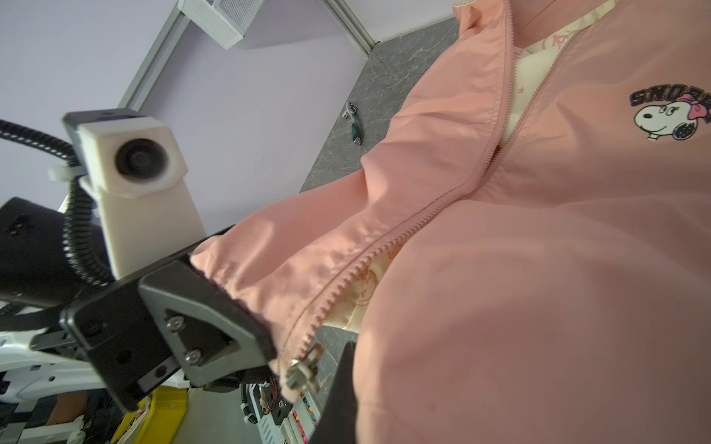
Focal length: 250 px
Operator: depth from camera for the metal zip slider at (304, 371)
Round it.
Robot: approx. 4 in
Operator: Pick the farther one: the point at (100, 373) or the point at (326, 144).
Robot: the point at (326, 144)
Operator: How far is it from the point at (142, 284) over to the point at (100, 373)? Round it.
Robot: approx. 2 in
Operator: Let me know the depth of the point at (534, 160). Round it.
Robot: approx. 8 in
